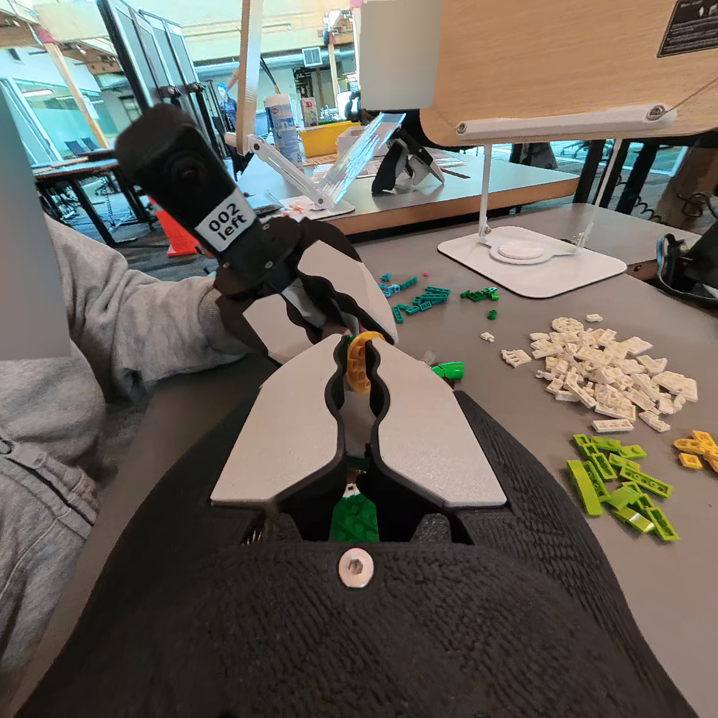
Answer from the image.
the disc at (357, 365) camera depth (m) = 0.14
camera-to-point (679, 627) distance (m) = 0.14
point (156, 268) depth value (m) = 2.80
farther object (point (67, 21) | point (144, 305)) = point (67, 21)
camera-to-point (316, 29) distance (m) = 4.74
